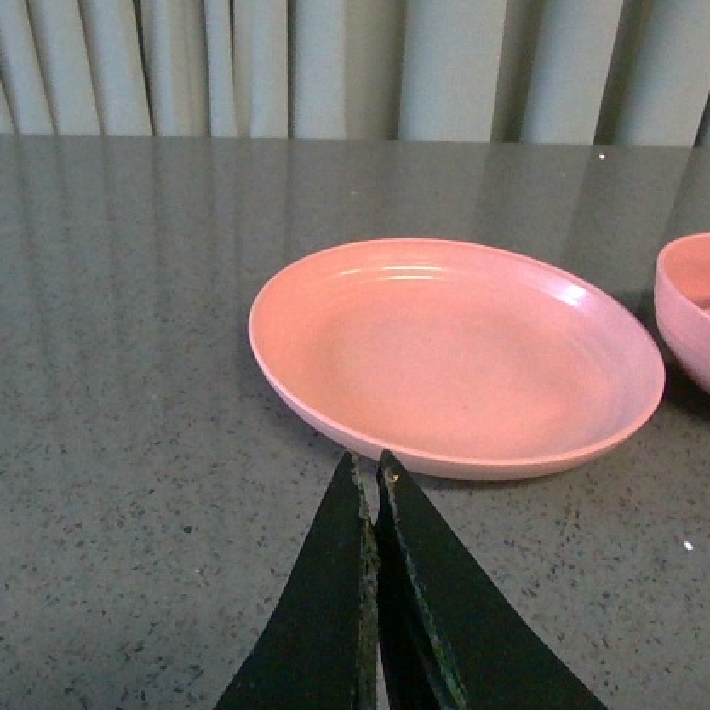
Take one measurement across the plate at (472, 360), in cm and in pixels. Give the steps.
Actual size ≈ 18.9 cm
Edges: (249, 330), (662, 389)
Apparent size = sqrt((662 - 249)^2 + (389 - 330)^2) = 417 px
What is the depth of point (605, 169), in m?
0.660
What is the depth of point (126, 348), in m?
0.374
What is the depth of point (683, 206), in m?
0.578
